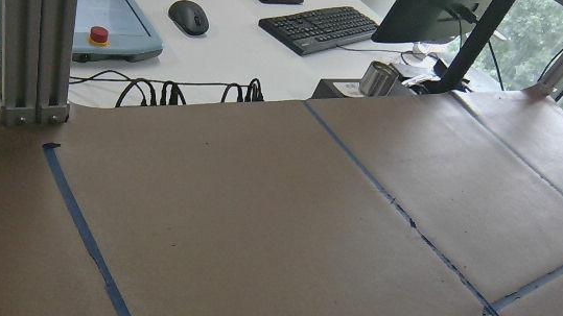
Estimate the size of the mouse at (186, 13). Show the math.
Real size ≈ 9.0 cm
Endpoints: (175, 2), (204, 31)
Size in the image = √((204 - 175)² + (31 - 2)²) = 41 px
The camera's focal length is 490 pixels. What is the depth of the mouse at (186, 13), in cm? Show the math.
Distance from the camera = focal length · real size / size in the image = 490 · 9.0 / 41 = 107.6 cm
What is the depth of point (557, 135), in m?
1.054
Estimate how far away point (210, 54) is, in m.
0.972
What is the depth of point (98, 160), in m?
0.514
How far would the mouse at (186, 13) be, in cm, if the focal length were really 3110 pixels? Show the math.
Distance from the camera = focal length · real size / size in the image = 3110 · 9.0 / 41 = 682.7 cm
